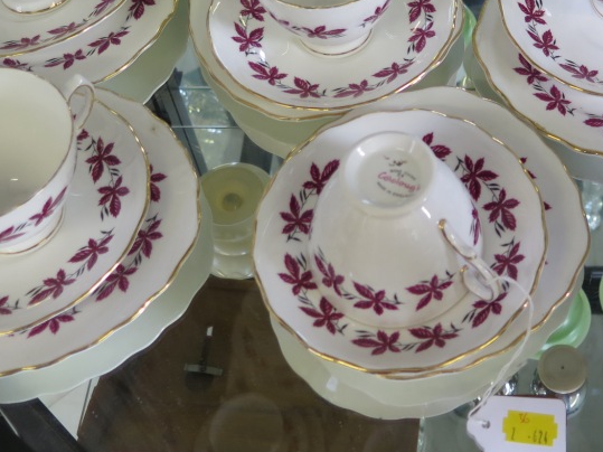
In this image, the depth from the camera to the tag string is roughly 67 cm.
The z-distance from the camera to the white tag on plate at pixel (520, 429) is 69 cm.
